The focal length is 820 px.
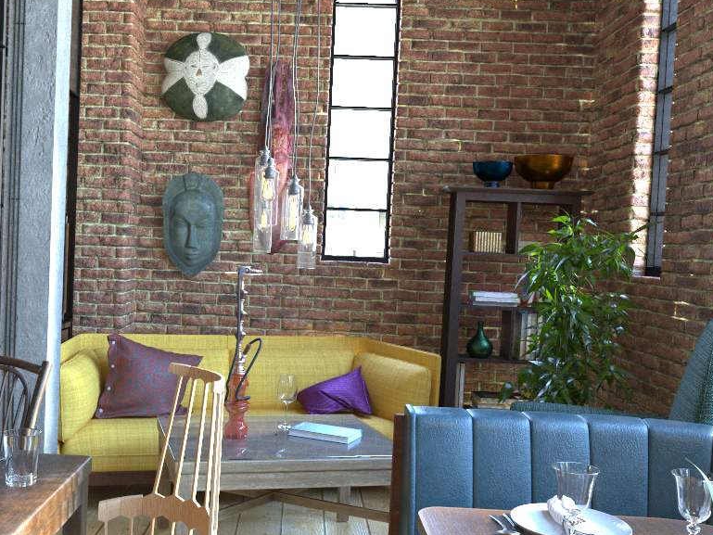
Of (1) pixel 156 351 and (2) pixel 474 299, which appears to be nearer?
(1) pixel 156 351

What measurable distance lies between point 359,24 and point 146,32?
1.30 m

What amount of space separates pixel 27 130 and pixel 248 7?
198cm

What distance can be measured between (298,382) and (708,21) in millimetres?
2666

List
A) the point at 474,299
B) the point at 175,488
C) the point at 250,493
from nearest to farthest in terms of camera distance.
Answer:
1. the point at 175,488
2. the point at 250,493
3. the point at 474,299

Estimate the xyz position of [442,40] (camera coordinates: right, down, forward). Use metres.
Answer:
(0.50, -1.36, 4.98)

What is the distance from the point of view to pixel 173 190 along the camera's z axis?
4.81m

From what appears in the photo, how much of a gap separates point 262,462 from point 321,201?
7.37 feet

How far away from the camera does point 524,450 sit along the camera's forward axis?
244cm

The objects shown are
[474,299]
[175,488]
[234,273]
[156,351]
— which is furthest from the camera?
[474,299]

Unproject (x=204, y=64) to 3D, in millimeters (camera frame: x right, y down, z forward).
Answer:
(-893, -1188, 4733)

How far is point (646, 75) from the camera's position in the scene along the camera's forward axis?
14.3 ft

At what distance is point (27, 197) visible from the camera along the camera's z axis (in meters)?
3.35

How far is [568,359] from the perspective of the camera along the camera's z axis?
3.76 m

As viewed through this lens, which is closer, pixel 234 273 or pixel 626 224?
pixel 234 273

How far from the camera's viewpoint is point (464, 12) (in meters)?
4.97

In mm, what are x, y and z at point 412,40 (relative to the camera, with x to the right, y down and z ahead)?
(323, -1359, 4963)

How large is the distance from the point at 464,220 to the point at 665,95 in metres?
1.18

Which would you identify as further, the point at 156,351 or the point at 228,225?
the point at 228,225

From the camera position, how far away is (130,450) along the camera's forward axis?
3788 mm

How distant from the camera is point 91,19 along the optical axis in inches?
176

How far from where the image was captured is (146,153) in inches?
192

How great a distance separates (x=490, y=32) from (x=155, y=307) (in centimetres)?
260
